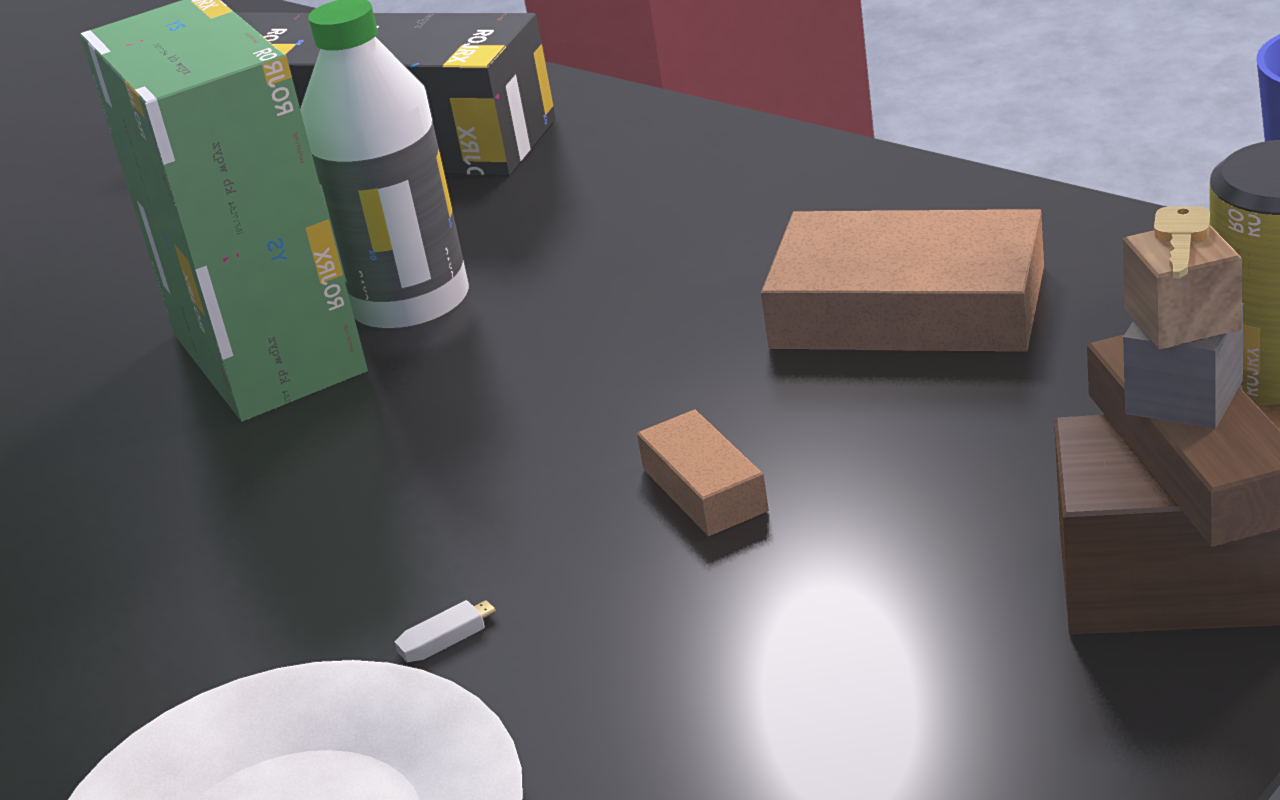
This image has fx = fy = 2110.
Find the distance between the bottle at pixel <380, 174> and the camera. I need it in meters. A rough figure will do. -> 1.00 m
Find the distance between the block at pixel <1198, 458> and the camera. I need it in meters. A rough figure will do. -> 0.72 m
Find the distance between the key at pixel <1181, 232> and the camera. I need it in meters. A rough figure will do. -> 0.72 m
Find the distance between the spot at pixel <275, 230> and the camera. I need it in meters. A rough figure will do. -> 0.95 m
